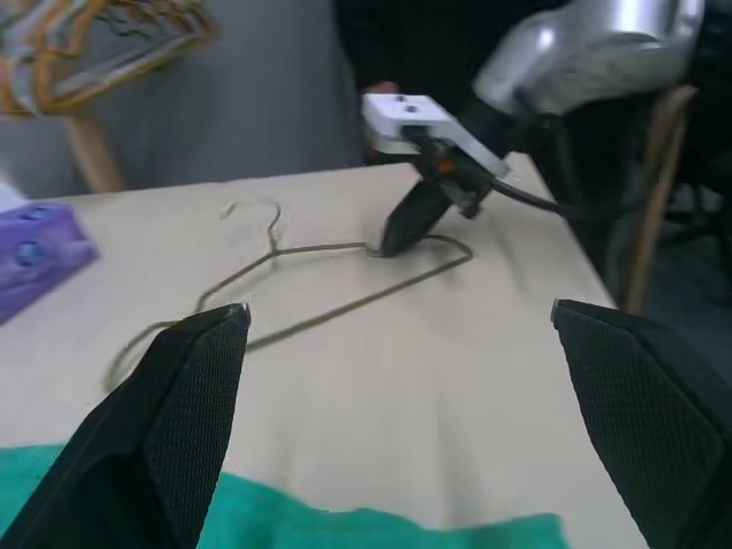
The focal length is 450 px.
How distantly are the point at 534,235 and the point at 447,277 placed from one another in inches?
3.43

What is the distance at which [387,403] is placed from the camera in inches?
9.16

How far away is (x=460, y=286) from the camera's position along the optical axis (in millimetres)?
311

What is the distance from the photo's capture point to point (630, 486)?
7.5 centimetres

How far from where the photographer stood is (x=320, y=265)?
0.36 m

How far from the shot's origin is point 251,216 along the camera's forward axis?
0.48 meters

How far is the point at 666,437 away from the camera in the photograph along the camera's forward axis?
6.6cm

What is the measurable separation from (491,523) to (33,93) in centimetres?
57.0

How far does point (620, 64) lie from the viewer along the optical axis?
276 millimetres

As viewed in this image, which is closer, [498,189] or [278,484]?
[278,484]

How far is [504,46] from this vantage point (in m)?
0.32

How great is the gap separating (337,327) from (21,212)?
33.3 cm

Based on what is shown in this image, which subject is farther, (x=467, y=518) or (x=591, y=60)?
(x=591, y=60)

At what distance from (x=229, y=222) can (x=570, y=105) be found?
335 millimetres

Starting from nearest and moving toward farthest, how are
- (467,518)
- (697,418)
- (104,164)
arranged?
1. (697,418)
2. (467,518)
3. (104,164)

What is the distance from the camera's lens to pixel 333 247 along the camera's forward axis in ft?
1.27

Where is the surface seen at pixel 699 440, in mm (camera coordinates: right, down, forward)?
(46, 23, 60)

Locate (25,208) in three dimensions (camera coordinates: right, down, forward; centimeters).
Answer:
(-31.5, -6.3, 41.3)

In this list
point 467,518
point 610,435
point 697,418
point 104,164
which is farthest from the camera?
point 104,164

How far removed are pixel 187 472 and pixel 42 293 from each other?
1.394 ft

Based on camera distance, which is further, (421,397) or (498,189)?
(498,189)

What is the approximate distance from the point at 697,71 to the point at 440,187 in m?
0.17

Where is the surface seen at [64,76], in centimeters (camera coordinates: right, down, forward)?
(-33.7, -22.6, 50.0)
